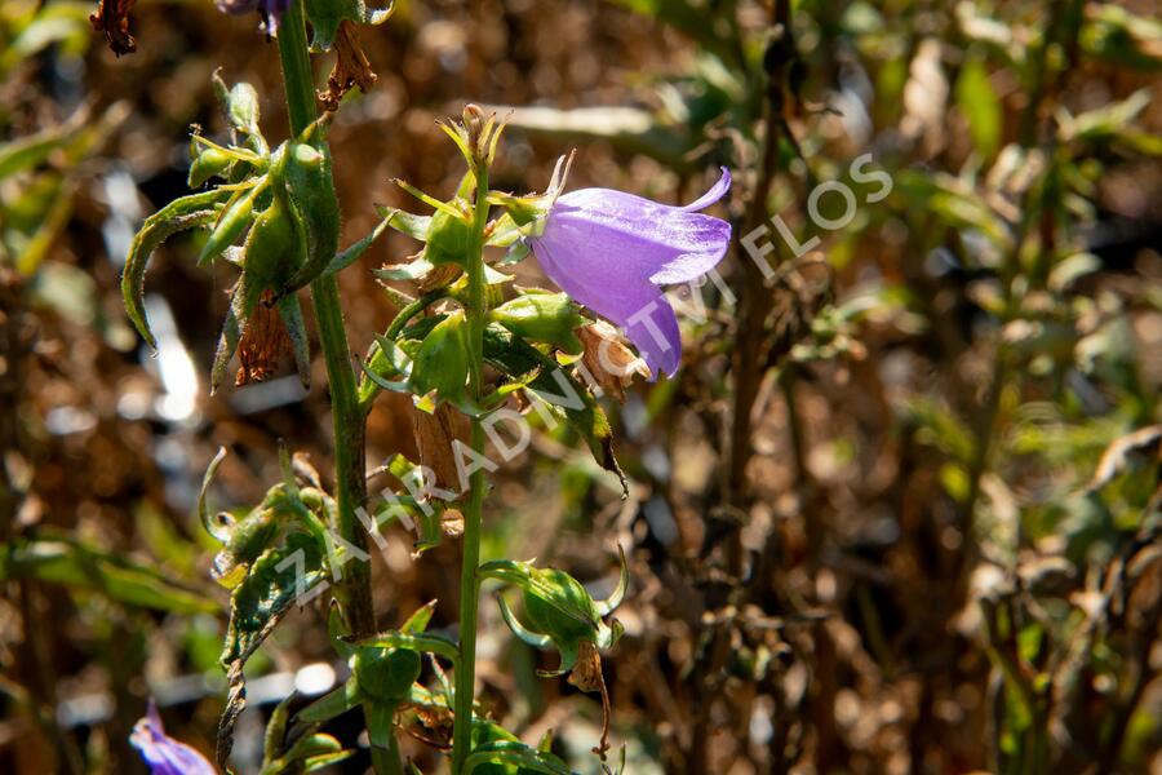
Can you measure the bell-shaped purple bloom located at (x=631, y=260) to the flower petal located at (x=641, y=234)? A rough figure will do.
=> approx. 4 millimetres
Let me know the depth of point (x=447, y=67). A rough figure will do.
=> approx. 701 millimetres
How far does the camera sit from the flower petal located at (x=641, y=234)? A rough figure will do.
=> approx. 279 millimetres
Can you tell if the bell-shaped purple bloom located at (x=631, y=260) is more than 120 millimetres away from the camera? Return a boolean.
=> true
